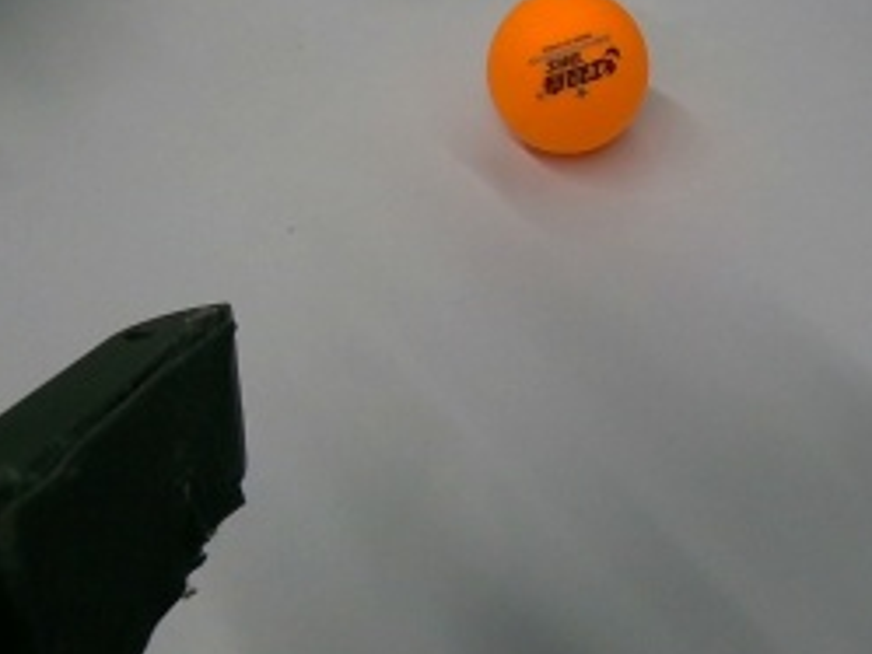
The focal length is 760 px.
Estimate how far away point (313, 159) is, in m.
0.20
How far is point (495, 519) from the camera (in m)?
0.14
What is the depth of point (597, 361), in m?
0.16
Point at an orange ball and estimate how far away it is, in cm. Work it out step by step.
Pixel: (569, 54)
Opposite edges: (488, 69), (646, 69)
Span in pixels = 646 - 488 = 158 px
Actual span ~ 3.7 cm
Depth = focal length * actual span / span in pixels = 760 * 3.7 / 158 = 17.8 cm
